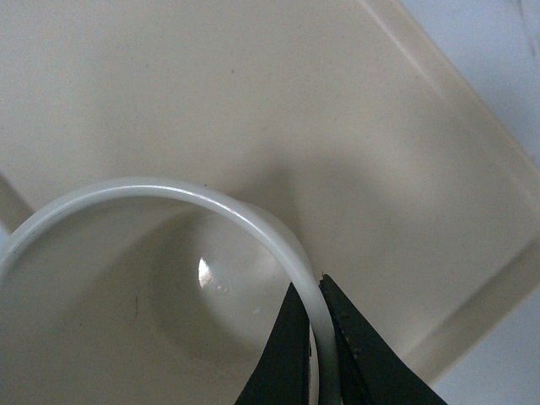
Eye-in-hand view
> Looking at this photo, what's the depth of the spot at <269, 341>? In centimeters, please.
approximately 7 centimeters
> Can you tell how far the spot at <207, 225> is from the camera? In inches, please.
approximately 6 inches
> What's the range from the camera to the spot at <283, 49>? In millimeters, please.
approximately 175 millimeters
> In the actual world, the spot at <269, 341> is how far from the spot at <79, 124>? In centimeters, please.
approximately 15 centimeters
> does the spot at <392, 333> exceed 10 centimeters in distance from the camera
yes
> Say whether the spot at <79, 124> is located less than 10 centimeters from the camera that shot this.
no
